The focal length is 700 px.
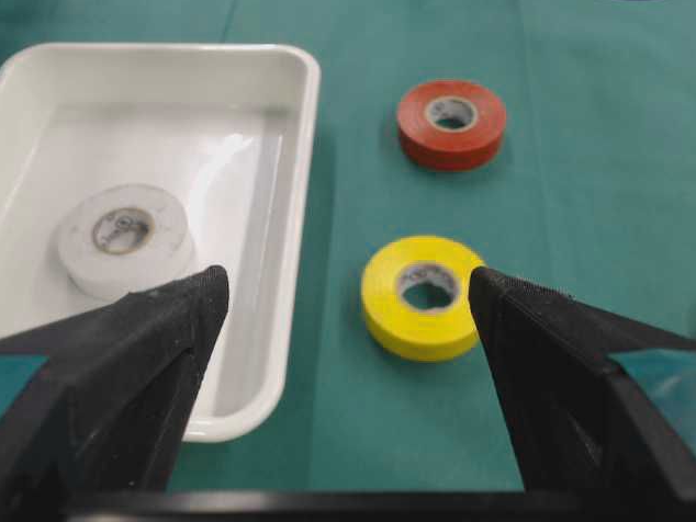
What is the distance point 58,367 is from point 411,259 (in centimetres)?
31.8

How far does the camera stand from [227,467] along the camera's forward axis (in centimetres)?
35.1

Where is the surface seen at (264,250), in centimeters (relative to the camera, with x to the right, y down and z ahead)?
(-5.2, -0.6, 43.4)

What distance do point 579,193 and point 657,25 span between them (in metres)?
0.21

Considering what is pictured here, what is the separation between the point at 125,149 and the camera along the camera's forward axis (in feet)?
1.61

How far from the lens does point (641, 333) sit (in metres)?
0.11

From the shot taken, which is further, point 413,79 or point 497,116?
point 413,79

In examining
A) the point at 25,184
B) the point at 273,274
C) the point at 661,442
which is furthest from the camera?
the point at 25,184

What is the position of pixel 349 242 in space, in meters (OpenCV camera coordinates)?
(0.001, -0.011, 0.437)

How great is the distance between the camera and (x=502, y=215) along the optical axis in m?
0.45

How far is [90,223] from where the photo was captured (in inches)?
16.60

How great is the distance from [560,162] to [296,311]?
0.689 ft

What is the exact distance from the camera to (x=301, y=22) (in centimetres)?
57.6

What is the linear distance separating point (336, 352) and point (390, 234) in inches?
3.57

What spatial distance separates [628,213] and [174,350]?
15.06 inches

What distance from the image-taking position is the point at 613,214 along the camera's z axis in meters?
0.45

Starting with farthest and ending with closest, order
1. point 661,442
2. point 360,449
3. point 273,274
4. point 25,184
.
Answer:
point 25,184 → point 273,274 → point 360,449 → point 661,442

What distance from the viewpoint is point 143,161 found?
0.48 meters

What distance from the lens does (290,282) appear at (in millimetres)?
370

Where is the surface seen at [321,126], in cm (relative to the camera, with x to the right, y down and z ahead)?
(-1.9, -9.6, 50.0)

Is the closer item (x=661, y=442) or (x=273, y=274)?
(x=661, y=442)

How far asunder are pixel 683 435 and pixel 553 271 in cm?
34.3

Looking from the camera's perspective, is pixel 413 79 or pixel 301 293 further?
pixel 413 79
